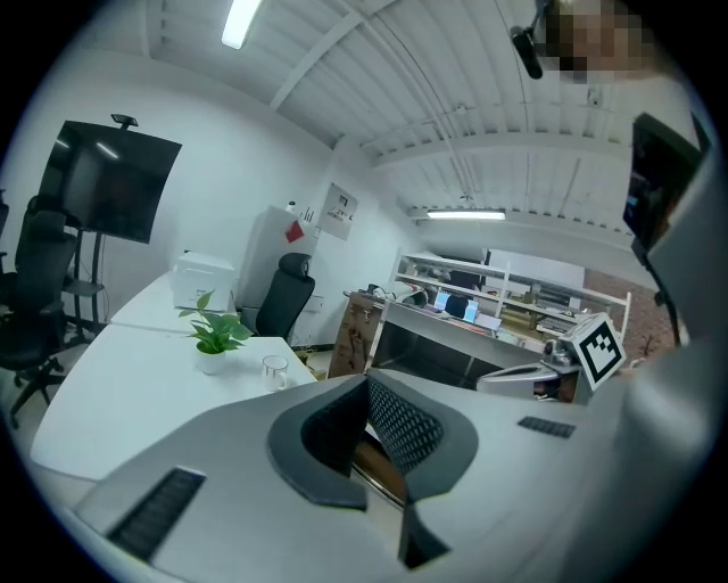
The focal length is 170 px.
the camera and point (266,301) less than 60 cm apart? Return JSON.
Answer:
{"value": false}
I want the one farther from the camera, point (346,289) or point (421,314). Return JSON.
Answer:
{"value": "point (346,289)"}
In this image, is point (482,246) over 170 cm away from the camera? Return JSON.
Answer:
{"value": true}
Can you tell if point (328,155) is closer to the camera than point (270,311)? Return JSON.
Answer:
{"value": false}
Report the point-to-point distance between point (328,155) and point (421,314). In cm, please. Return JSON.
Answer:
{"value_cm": 229}
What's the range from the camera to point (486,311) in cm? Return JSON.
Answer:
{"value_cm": 326}
